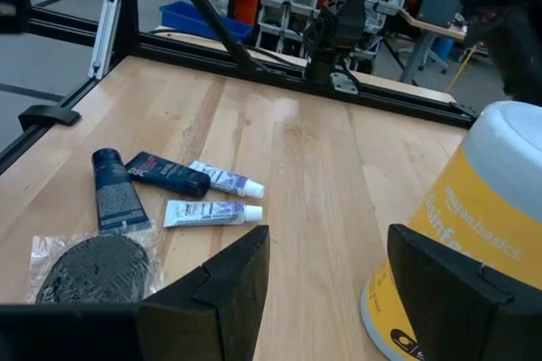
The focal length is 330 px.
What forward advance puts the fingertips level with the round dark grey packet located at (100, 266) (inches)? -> 5.4
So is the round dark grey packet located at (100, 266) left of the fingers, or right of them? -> left
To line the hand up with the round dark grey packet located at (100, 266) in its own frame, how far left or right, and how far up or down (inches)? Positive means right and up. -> (-7.0, -4.3)
